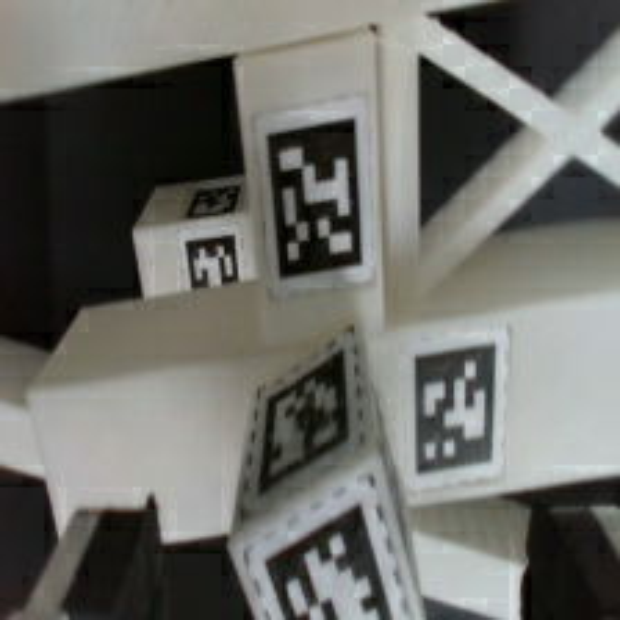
Input: What's the range from the camera to the tagged block located at (347,513)? (in centimetres)
Output: 8.2
Input: Determine whether the slab located at (139,388) or pixel (292,477) is closer to the camera.
Output: pixel (292,477)
